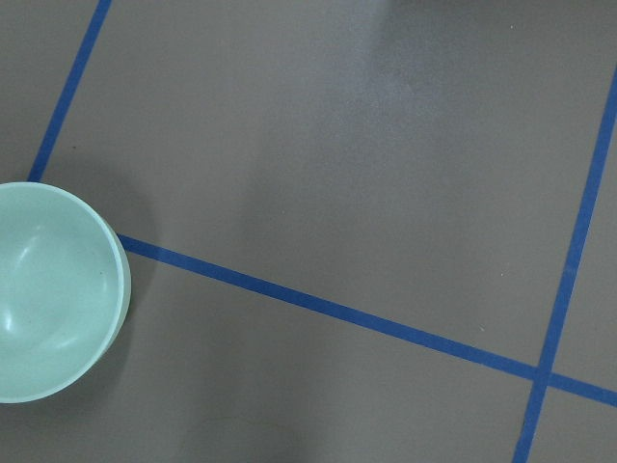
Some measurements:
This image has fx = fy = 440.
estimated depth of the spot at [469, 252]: 0.327 meters.
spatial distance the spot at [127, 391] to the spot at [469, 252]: 0.268 meters.
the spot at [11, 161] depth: 0.339 meters.
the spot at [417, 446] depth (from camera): 0.316 meters.
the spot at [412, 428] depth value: 0.317 meters.
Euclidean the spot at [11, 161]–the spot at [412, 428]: 0.359 meters.
